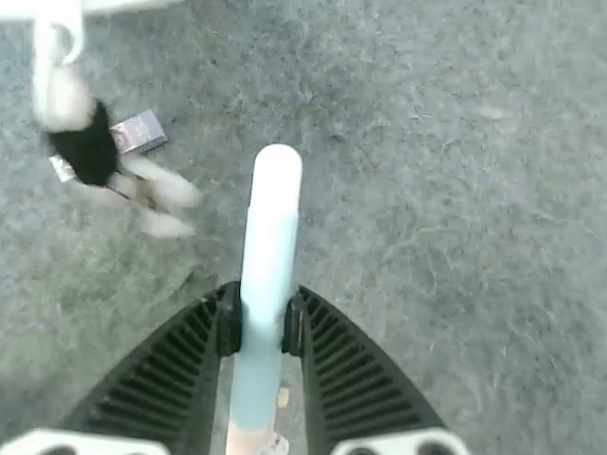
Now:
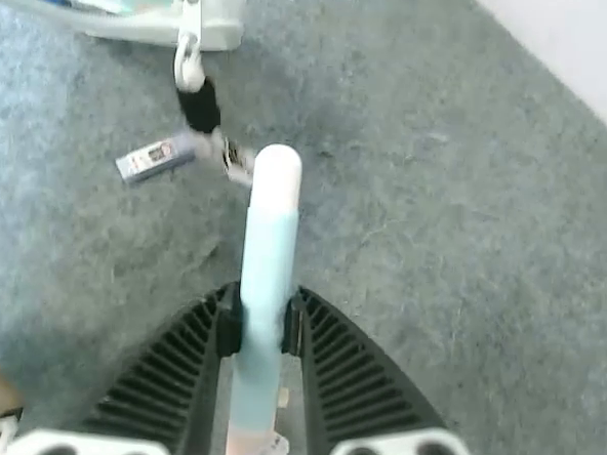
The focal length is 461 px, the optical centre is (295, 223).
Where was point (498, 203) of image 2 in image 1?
[566, 201]
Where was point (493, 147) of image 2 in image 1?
[566, 121]
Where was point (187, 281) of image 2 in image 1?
[154, 316]
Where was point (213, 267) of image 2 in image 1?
[190, 294]
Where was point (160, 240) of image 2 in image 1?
[118, 261]
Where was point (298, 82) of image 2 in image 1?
[302, 31]
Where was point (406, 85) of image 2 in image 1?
[452, 32]
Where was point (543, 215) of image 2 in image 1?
out of view
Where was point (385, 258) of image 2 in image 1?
[411, 280]
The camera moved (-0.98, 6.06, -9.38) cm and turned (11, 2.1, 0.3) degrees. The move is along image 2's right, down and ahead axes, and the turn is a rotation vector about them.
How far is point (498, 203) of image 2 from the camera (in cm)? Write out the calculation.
Match in image 1: (566, 201)
Lens distortion: small
Without the rotation = (566, 201) rotated by (-11, -2.1, -0.3) degrees = (546, 288)
Disparity in y = 288 - 203 = 85 px
Pixels from centre = 288 - 223 = 65 px
Depth = (focal length * move down - pixels from centre * move ahead) / disparity = (461 * 6.06 - 65 * (-9.38)) / 85 = (2793.66 - (-609.7)) / 85 = 3403.36 / 85 = 40.0 cm
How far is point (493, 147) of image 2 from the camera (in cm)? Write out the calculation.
Match in image 1: (566, 121)
Lens distortion: small
Without the rotation = (566, 121) rotated by (-11, -2.1, -0.3) degrees = (537, 211)
Disparity in y = 211 - 147 = 64 px
Pixels from centre = 211 - 223 = -12 px
Depth = (focal length * move down - pixels from centre * move ahead) / disparity = (461 * 6.06 - (-12) * (-9.38)) / 64 = (2793.66 - 112.56) / 64 = 2681.1 / 64 = 41.9 cm
